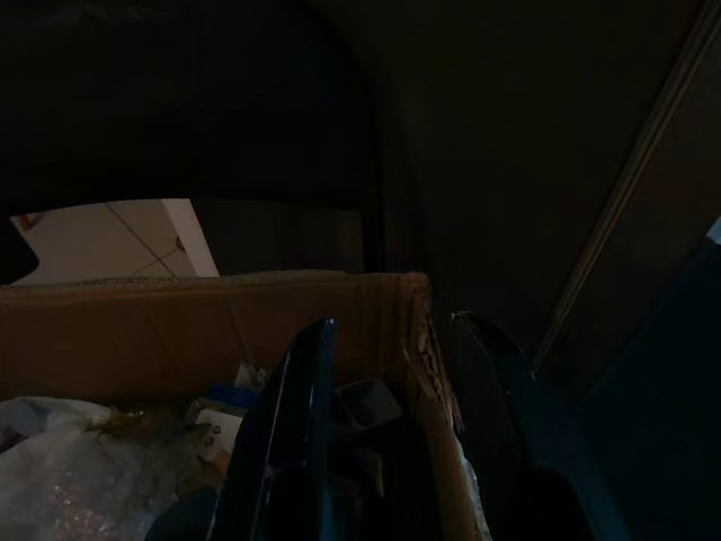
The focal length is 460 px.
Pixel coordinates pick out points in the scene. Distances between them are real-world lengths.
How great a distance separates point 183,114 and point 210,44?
62 mm

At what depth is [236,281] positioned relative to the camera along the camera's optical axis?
34.1cm

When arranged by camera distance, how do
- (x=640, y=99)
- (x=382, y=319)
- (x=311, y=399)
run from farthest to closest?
(x=382, y=319) > (x=640, y=99) > (x=311, y=399)

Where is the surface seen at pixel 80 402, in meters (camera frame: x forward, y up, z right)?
(0.392, -0.118, -0.240)

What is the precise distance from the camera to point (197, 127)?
0.396 meters

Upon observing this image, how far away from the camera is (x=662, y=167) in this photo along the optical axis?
31.2 cm

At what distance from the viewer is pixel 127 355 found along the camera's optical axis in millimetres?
372

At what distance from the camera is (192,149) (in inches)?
15.84

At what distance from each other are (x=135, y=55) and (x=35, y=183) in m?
0.147

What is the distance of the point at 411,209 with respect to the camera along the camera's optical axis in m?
0.481

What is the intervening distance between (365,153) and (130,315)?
23.8cm

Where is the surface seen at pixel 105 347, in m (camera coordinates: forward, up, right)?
(0.365, -0.066, -0.203)

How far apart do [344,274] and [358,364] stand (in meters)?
0.100

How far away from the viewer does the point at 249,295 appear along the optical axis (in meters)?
0.344

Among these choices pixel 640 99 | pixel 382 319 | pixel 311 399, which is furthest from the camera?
pixel 382 319

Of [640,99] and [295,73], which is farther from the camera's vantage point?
[295,73]

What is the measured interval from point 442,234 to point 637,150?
0.705ft

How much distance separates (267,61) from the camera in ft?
1.252

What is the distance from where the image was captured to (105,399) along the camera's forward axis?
404 millimetres

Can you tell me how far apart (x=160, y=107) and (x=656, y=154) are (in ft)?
1.258

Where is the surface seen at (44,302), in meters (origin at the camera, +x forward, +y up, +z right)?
(0.333, -0.027, -0.230)

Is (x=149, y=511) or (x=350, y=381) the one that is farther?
(x=350, y=381)
